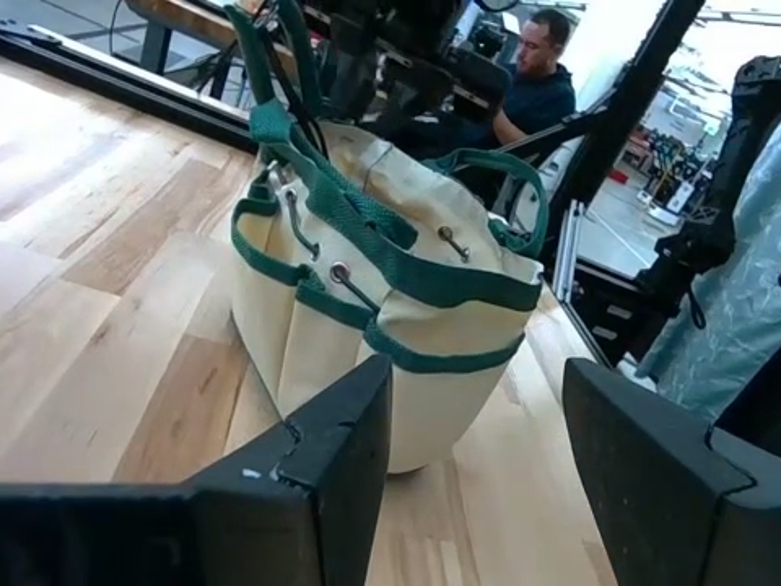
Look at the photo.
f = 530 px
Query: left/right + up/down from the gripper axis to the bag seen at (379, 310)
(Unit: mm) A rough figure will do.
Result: 34 mm to the left, then 32 mm down
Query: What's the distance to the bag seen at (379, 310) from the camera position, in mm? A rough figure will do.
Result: 242 mm
